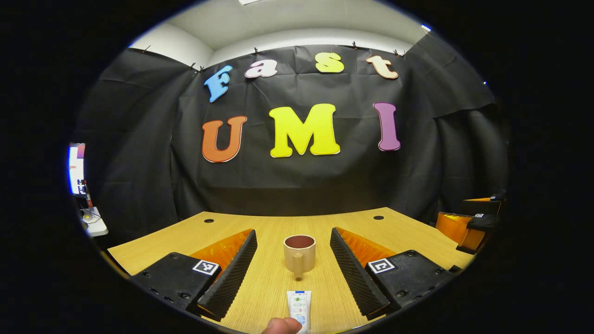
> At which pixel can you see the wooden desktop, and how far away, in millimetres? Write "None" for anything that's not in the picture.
(279, 227), 578 mm
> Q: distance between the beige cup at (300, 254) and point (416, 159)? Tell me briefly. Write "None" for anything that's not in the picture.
Close to 825 mm.
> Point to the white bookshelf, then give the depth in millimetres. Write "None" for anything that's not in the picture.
None
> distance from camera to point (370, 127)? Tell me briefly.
660 mm.
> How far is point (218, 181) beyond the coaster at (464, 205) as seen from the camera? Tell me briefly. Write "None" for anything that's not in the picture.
None
